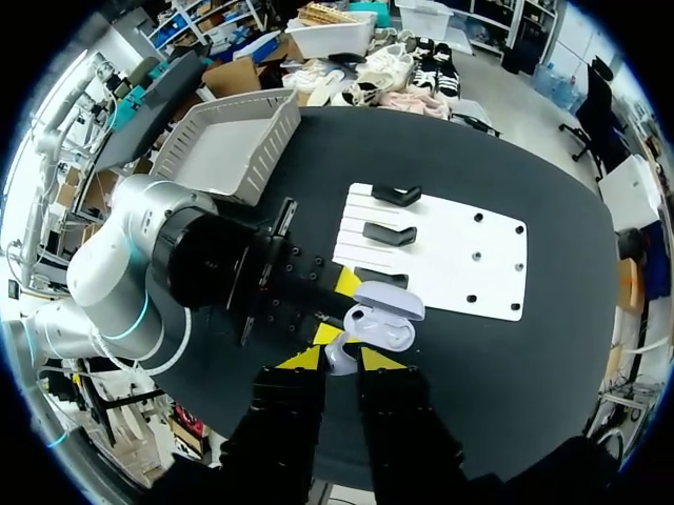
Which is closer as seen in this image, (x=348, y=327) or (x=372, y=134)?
(x=348, y=327)

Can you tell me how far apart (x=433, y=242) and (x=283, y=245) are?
21.3 centimetres

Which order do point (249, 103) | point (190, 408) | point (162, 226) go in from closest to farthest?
point (162, 226) < point (190, 408) < point (249, 103)

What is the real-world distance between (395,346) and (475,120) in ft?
5.161

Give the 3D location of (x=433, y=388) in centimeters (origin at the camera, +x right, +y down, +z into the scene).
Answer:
(13.0, 17.7, 26.1)

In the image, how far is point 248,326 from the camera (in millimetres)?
178

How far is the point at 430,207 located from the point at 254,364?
1.187 ft

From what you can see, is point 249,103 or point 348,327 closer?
point 348,327

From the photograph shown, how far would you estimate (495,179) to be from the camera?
0.298 m

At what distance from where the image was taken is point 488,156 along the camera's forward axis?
0.307 meters

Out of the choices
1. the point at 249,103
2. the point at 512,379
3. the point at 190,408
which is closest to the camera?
the point at 512,379

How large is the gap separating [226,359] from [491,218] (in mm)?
486

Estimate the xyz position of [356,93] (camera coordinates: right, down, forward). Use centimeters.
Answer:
(4.9, -57.2, 57.9)

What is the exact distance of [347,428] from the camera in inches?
10.54

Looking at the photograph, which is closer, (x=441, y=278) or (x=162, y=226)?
(x=162, y=226)

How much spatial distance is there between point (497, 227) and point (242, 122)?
1.890 feet

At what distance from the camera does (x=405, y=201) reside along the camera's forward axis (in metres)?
0.290

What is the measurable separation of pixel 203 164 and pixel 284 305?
0.461 meters

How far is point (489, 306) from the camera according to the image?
26.2 cm

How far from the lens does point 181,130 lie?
384 mm

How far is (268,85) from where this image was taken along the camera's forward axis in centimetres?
103.7

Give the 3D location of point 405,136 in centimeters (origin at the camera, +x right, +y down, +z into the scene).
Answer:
(11.5, -23.0, 33.9)

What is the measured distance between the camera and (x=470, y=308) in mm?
267
